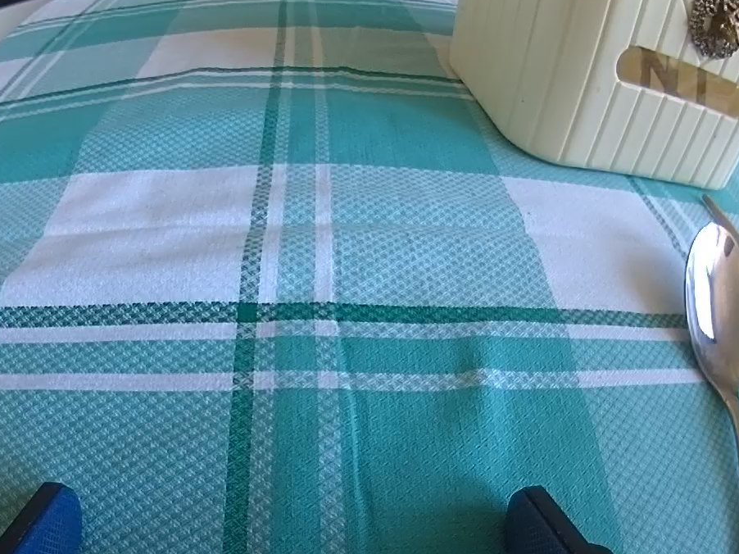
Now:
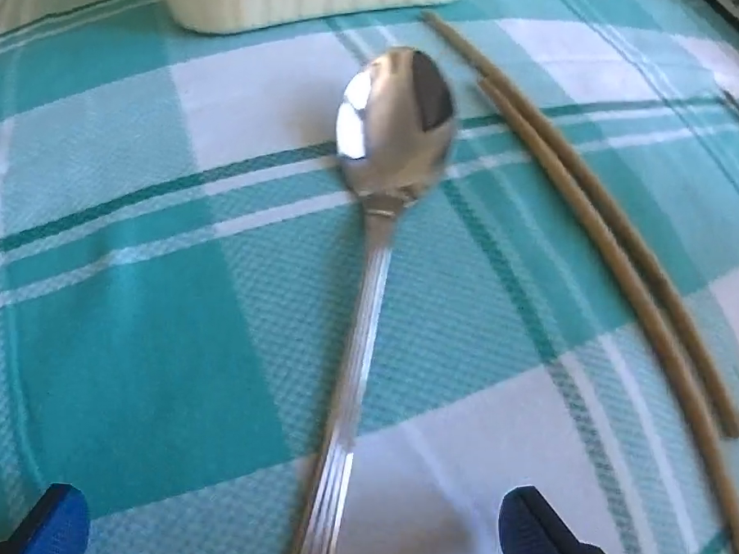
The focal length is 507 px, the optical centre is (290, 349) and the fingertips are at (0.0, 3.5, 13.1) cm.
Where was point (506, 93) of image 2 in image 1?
out of view
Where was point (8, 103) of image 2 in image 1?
[322, 148]
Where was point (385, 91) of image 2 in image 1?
[725, 274]
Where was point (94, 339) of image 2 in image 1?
[465, 469]
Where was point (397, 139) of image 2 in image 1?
[738, 329]
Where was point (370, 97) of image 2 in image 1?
[713, 276]
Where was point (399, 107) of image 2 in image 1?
[736, 295]
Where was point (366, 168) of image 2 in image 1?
[715, 352]
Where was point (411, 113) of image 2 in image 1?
out of view
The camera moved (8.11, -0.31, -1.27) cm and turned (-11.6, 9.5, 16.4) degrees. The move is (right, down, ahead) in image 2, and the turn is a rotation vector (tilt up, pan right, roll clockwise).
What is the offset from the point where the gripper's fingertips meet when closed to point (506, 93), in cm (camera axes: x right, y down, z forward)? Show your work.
Match in image 1: out of view, so can't triangulate
Depth by eye ≈ 18.2 cm
Right of the camera ≈ 9.2 cm
Down from the camera ≈ -10.9 cm
From the fingertips = (right, down, depth) − fingertips = (9.2, -10.9, 18.2) − (0.0, 3.5, 13.1) = (9.2, -14.4, 5.1) cm
Would the fingertips close on that exact spot? no
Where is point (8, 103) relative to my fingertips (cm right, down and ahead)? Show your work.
Match in image 1: (322, 148)
Lens distortion: too large to triangulate
Depth by eye ≈ 18.5 cm
Right of the camera ≈ -12.9 cm
Down from the camera ≈ -11.2 cm
From the fingertips = (right, down, depth) − fingertips = (-12.9, -11.2, 18.5) − (0.0, 3.5, 13.1) = (-12.9, -14.7, 5.4) cm
Would the fingertips close on that exact spot? no
